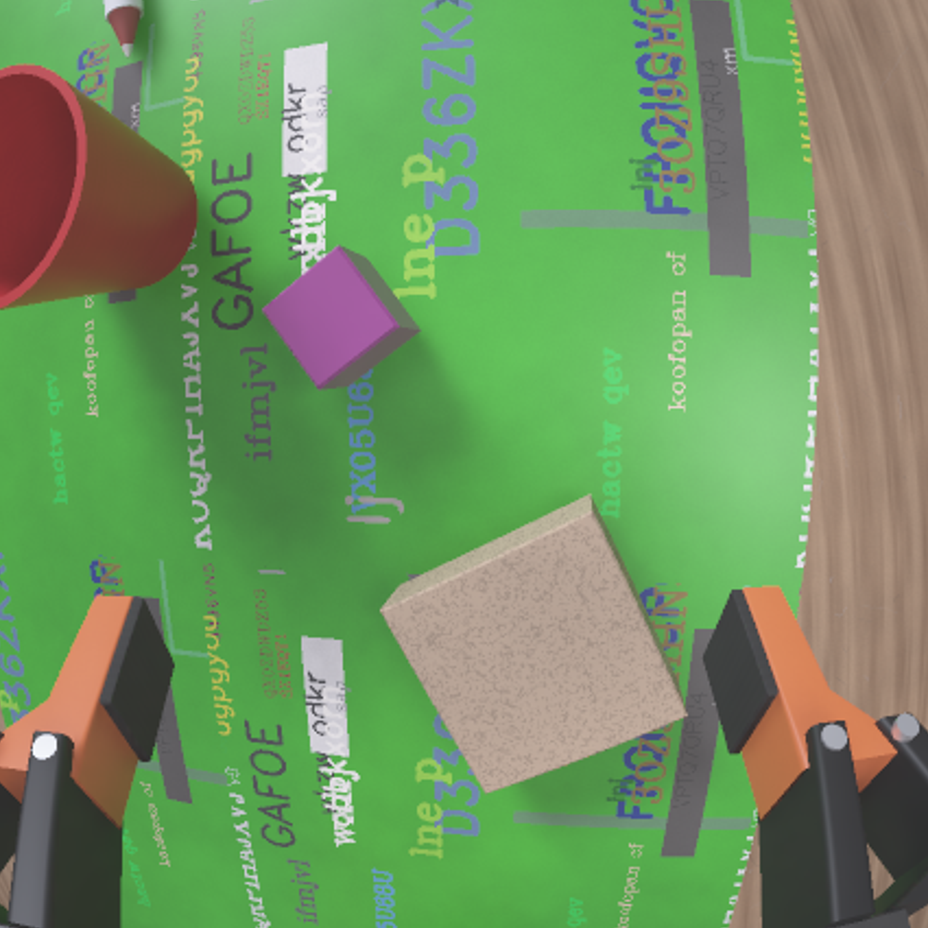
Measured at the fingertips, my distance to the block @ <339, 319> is 4.3 inches.
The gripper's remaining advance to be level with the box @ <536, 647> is 1.9 inches.
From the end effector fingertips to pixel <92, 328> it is 8.0 inches.
